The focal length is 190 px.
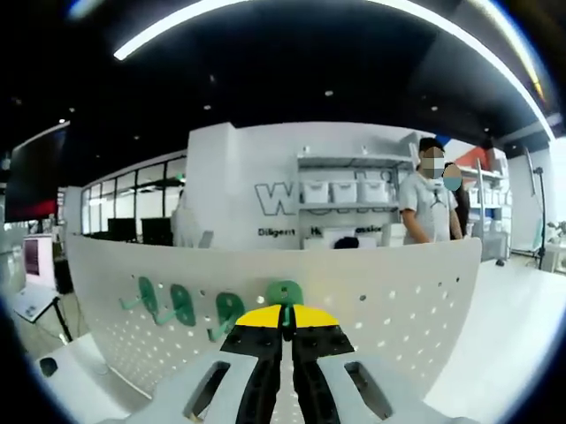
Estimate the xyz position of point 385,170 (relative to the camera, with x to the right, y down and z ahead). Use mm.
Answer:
(1474, -714, 2465)

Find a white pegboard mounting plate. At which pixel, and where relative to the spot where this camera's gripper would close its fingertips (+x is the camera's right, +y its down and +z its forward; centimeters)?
(398, 300), offset (8.0, 1.2, -0.5)

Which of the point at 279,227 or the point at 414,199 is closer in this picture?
the point at 414,199

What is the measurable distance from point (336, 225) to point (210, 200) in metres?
1.79

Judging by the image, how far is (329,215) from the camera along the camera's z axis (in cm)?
253.6

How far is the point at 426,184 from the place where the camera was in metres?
1.03

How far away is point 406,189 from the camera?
1108mm

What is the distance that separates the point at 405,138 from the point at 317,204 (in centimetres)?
169.5

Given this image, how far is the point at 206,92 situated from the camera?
1782mm

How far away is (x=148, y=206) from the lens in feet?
10.94

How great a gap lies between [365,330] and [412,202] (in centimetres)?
122.6

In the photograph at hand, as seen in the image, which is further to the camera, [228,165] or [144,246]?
[228,165]

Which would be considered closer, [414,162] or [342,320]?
[342,320]

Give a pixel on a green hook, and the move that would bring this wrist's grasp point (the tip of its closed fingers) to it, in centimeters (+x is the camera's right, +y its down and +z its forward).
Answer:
(285, 291), offset (-1.2, -0.3, -0.1)

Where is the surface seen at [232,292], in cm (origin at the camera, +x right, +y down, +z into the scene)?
(-4.3, 5.9, 13.7)

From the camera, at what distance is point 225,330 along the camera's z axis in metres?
0.14

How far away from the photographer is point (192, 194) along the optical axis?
2462 millimetres

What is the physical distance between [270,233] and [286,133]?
1.50 m

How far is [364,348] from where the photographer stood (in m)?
0.12
